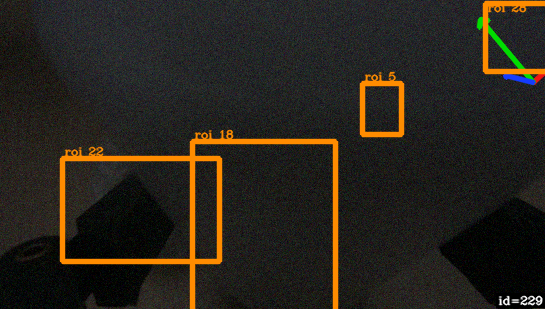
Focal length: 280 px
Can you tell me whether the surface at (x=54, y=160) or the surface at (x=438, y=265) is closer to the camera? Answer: I'd say the surface at (x=438, y=265).
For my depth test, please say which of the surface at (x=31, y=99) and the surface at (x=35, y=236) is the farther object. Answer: The surface at (x=31, y=99) is more distant.
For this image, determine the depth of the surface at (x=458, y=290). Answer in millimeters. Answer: Maybe 122 mm.
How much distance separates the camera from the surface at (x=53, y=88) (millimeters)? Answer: The camera is 200 mm from the surface at (x=53, y=88).
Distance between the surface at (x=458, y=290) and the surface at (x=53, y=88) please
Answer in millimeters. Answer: 275 mm
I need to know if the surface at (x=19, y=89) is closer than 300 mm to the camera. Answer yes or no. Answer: yes
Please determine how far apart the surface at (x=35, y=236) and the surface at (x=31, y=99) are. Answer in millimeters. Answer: They're about 109 mm apart.
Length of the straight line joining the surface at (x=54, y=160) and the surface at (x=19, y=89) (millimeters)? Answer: Close to 81 mm.
